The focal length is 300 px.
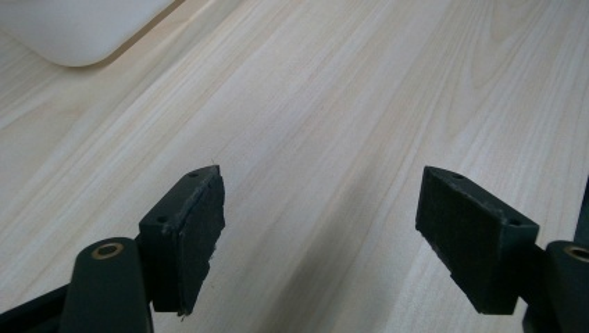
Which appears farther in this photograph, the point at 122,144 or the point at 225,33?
the point at 225,33

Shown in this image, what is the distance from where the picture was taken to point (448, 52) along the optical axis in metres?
0.184

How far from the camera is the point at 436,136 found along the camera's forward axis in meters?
0.160

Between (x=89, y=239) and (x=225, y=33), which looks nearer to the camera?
(x=89, y=239)

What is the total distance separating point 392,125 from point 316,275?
8.7cm

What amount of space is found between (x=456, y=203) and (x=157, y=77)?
0.160m

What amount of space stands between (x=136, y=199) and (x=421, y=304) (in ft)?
0.445

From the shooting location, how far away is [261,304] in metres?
0.125

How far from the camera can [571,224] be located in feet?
0.475

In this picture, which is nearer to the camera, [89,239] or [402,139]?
[89,239]

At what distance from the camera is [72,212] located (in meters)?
0.136

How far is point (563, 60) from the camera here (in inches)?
7.27

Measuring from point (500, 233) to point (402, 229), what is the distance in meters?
0.077

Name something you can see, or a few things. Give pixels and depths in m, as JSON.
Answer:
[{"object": "bin", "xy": [75, 33], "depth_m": 0.148}]

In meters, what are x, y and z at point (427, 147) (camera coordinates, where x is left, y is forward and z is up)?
(-0.069, 0.157, 0.010)

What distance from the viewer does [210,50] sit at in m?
0.176

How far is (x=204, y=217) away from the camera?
8.2 cm

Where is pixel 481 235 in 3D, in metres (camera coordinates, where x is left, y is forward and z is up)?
(-0.044, 0.071, -0.016)
